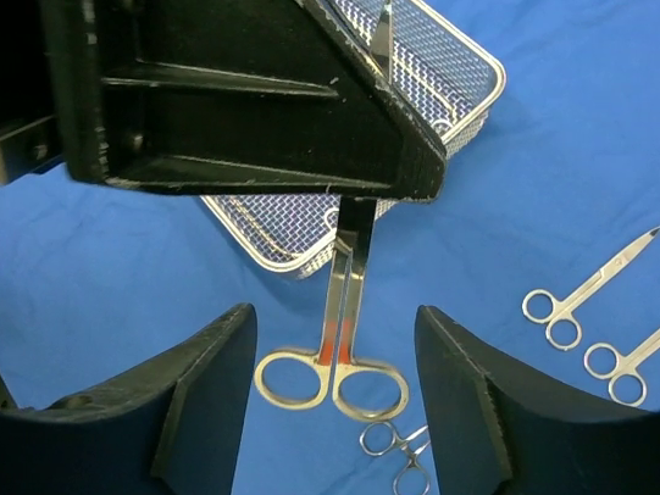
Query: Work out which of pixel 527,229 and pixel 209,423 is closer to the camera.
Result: pixel 209,423
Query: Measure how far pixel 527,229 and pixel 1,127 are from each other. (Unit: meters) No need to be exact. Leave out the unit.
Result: 0.39
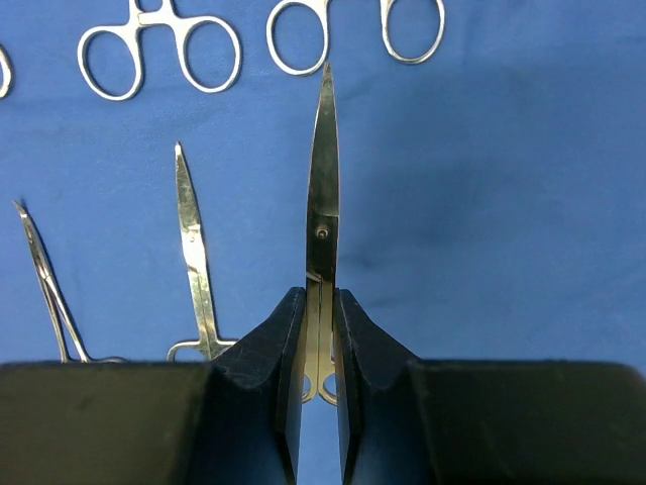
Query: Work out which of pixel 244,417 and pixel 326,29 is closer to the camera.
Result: pixel 244,417
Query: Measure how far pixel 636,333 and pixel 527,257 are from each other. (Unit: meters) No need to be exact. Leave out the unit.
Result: 0.08
